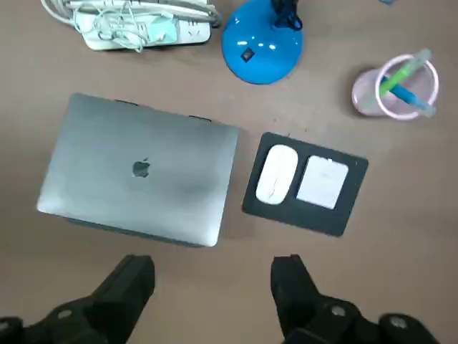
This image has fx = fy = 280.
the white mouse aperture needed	0.058 m.
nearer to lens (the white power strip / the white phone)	The white power strip.
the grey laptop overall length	0.305 m.
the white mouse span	0.111 m.
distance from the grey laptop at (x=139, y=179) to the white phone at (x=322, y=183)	0.332 m.
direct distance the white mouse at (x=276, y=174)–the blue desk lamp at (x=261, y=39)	0.231 m.
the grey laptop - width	0.210 m.
